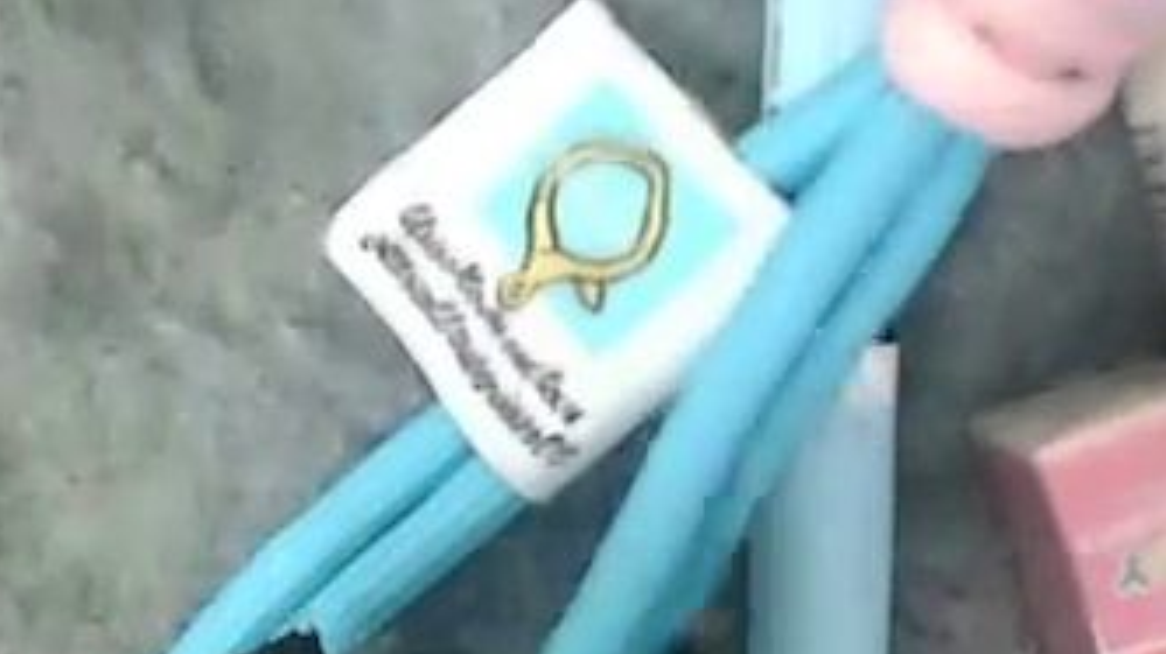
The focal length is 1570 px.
Could you tell me whether the tag at (568, 232) would fit into a gap 45 millimeters wide?
Answer: yes
Can you tell how far the tag at (568, 232) is from the camera? Roughly is fine.
Answer: 121 millimeters
